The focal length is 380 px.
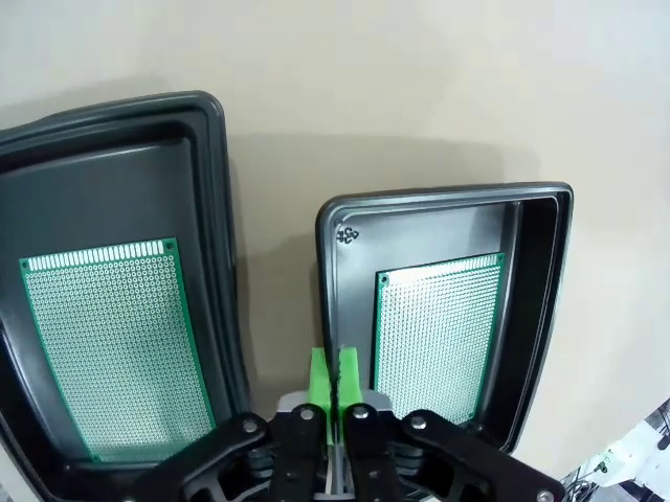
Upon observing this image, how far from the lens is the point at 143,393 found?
0.162 meters

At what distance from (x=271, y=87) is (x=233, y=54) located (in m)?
0.022

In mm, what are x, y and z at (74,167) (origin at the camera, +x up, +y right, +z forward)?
(36, -107, 127)

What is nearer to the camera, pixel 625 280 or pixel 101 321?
pixel 101 321

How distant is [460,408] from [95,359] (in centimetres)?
19.9

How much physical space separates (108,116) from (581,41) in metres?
0.276

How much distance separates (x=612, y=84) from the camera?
0.204m

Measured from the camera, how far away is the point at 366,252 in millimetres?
156

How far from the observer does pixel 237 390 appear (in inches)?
5.90

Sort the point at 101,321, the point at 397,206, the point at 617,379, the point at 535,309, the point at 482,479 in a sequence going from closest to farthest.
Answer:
the point at 482,479, the point at 397,206, the point at 101,321, the point at 535,309, the point at 617,379

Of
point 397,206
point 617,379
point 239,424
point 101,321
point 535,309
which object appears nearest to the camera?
point 239,424

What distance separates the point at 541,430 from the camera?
0.276m

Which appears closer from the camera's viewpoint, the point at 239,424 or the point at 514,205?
the point at 239,424

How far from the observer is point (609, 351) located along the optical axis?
0.922 ft

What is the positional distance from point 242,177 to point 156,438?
14.4 cm

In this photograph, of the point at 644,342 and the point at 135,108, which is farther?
the point at 644,342

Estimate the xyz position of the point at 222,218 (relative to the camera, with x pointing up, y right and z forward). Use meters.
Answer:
(0.013, -0.039, 0.126)

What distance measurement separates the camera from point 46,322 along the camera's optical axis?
13.8 cm

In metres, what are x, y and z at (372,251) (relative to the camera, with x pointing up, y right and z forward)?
(0.001, 0.015, 0.157)

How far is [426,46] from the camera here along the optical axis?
0.160m

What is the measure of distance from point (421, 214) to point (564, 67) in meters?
0.152

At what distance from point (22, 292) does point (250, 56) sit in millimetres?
149

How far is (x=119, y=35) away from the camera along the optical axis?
0.395 feet
